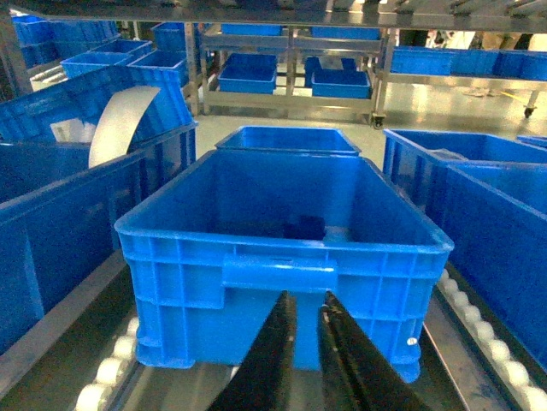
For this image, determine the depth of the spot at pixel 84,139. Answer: 740 mm
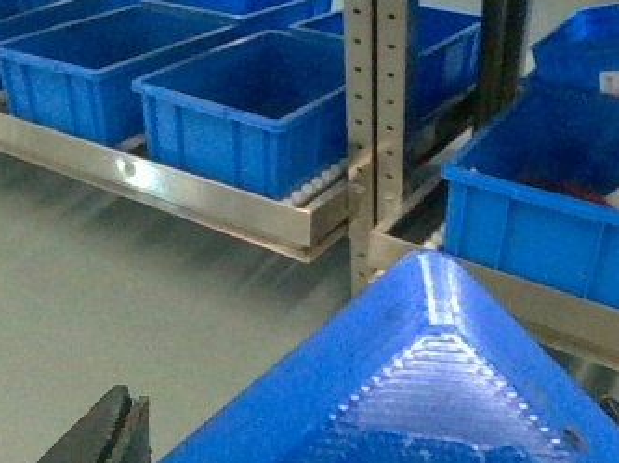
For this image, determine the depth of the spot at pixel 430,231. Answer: 1305 mm
